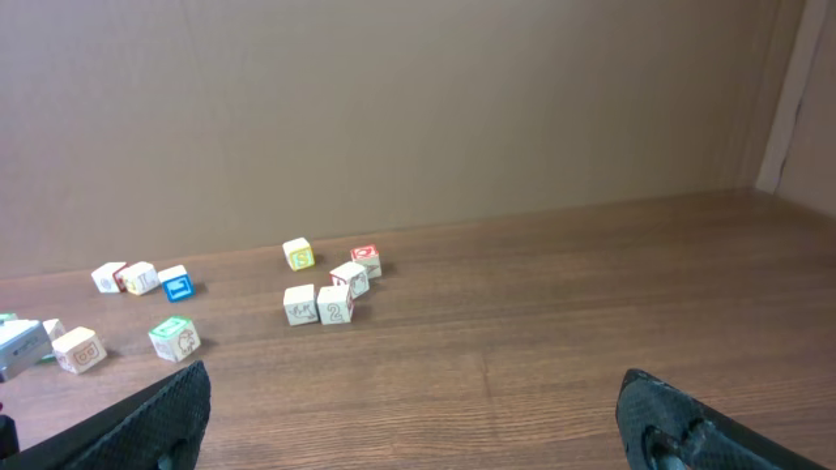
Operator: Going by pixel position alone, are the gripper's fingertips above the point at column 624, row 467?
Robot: Yes.
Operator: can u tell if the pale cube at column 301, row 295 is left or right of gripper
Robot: It's left for the pale cube at column 301, row 295.
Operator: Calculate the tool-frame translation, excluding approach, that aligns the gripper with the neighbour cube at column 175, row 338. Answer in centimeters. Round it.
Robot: You'd move 23 centimeters left and 19 centimeters down.
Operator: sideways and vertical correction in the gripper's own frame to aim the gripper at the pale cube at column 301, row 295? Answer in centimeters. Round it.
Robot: It's 12 centimeters left and 17 centimeters down.
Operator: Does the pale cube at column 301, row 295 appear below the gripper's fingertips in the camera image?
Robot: No.
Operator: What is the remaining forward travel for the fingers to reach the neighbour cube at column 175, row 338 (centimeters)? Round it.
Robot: Still 26 centimeters.
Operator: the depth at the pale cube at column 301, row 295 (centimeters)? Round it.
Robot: Somewhere near 44 centimeters.
